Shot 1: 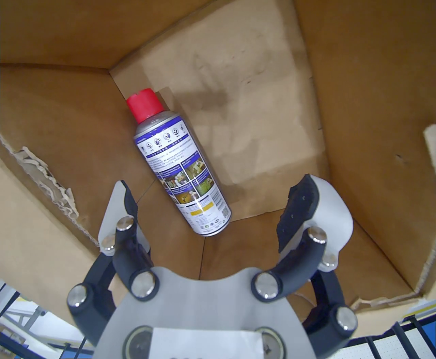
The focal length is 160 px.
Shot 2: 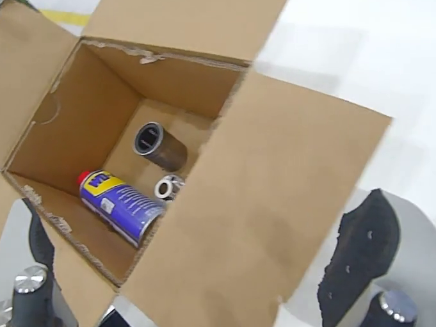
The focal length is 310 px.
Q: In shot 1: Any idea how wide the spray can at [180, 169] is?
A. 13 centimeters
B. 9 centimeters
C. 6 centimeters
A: C.
